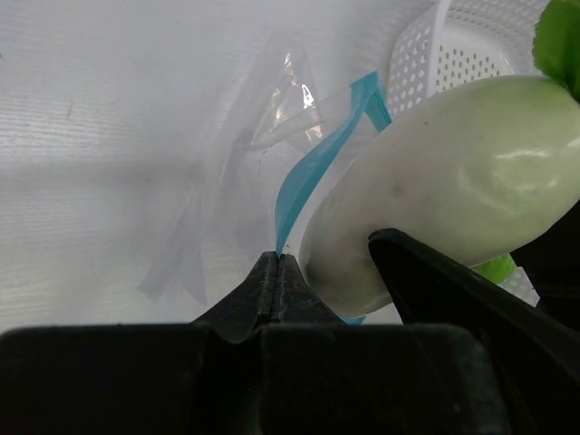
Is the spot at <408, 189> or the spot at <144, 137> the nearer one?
the spot at <408, 189>

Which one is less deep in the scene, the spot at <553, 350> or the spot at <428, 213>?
the spot at <553, 350>

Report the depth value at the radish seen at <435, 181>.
roughly 96 millimetres

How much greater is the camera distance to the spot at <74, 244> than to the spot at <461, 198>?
roughly 173 millimetres

